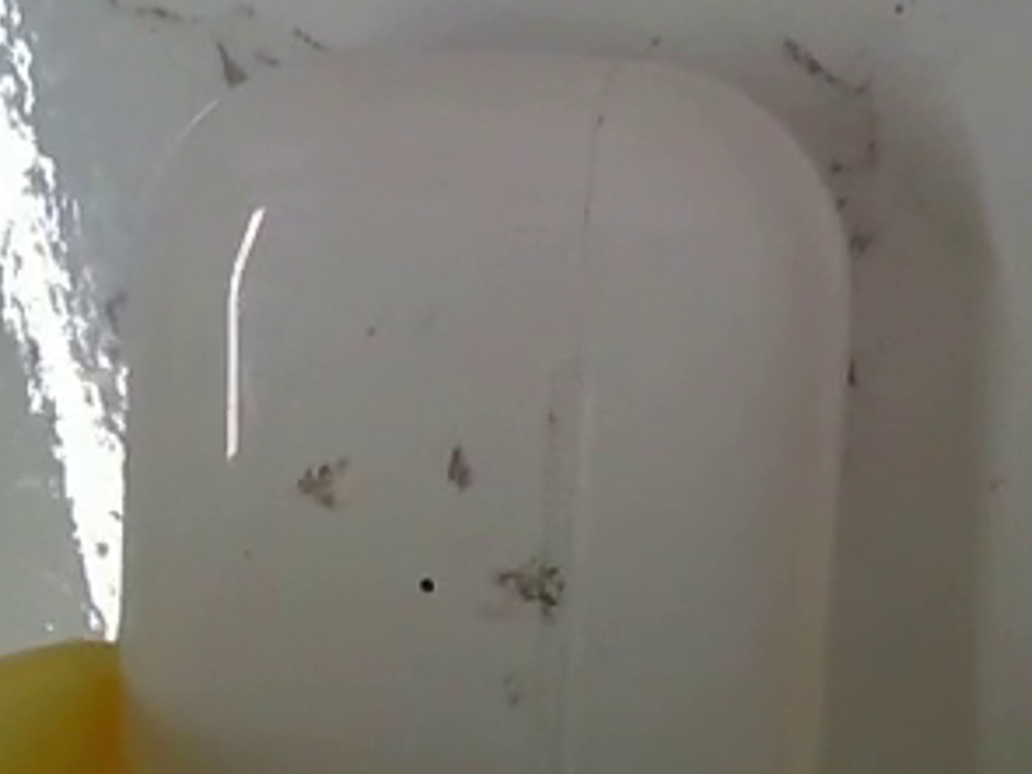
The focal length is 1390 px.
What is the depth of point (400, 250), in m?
0.078
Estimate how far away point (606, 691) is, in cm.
7.7
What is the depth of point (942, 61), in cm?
9.3
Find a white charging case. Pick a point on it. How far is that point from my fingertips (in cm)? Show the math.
Where the fingertips would meet: at (646, 707), depth: about 9.3 cm
White charging case: at (484, 506), depth: about 7.7 cm
Forward = object depth - fingertip depth = 7.7 - 9.3 = -1.6 cm
Right of the fingertips: about -0.9 cm
Down from the fingertips: about -1.7 cm
Total distance = sqrt(forward^2 + right^2 + down^2) = sqrt((-1.6)^2 + (-0.9)^2 + (-1.7)^2) = 2.5 cm
